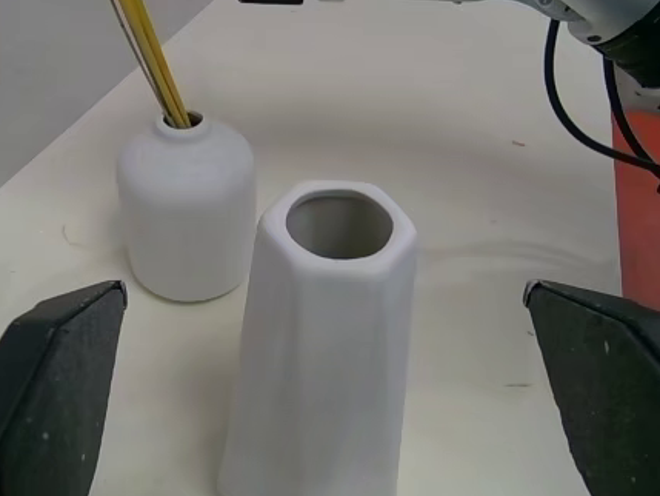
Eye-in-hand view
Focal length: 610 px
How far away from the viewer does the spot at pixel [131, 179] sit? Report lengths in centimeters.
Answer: 27.5 centimeters.
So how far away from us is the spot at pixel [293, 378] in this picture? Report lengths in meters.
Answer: 0.187 meters.
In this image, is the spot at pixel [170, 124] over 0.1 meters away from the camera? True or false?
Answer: True.
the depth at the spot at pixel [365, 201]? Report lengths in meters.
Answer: 0.175 meters.
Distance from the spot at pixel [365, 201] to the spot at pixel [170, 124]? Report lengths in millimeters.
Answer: 138 millimeters.
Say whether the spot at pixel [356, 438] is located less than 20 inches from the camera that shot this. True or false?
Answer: True.
